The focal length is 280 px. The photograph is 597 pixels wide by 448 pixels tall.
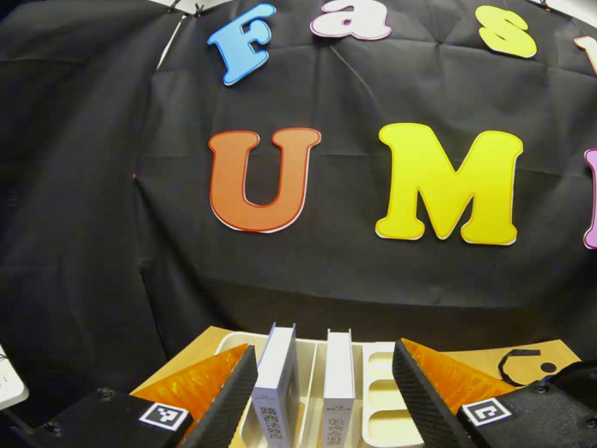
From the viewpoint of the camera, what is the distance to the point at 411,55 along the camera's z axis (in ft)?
1.65

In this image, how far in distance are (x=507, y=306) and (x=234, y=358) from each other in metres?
0.69

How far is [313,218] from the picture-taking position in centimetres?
61.0

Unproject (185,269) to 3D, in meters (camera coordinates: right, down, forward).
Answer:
(-0.329, 0.146, 0.735)

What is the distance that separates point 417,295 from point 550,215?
0.41m

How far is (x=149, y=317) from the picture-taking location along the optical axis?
76.1 centimetres

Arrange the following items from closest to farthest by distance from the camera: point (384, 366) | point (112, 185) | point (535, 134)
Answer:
1. point (384, 366)
2. point (535, 134)
3. point (112, 185)

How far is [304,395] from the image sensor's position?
1.339 feet

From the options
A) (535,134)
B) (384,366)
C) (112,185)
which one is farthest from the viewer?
(112,185)

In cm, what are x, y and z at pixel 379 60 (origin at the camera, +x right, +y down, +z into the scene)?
(18.4, -45.3, 53.0)

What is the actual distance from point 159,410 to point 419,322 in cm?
63.9

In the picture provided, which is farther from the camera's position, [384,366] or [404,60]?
[404,60]

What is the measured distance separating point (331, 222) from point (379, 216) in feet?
0.35

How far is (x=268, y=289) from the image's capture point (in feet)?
2.16

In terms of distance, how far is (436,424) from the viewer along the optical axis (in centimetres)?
6.4

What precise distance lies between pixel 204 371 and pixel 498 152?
655 millimetres

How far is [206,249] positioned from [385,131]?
0.56m

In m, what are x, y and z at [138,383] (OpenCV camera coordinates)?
(-0.570, 0.605, 0.665)

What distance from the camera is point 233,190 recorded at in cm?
66.9

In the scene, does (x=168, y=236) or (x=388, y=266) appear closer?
(x=388, y=266)

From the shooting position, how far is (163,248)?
2.438 feet

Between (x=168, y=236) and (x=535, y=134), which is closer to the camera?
(x=535, y=134)

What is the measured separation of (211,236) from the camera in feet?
2.28
